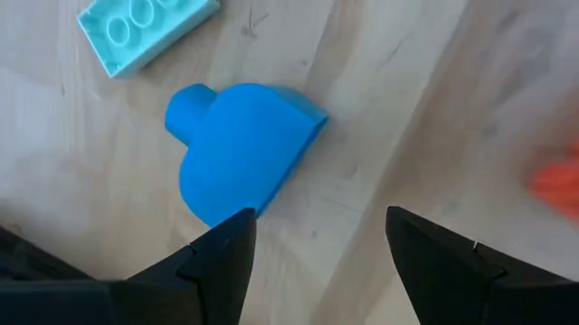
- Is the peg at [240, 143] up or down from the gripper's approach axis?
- Up
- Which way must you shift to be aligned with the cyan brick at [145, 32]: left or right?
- Left
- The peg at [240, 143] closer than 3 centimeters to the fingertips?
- No
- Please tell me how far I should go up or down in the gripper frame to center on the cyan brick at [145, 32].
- Up 2.7 inches
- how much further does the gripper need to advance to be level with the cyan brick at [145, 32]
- Approx. 2.5 inches
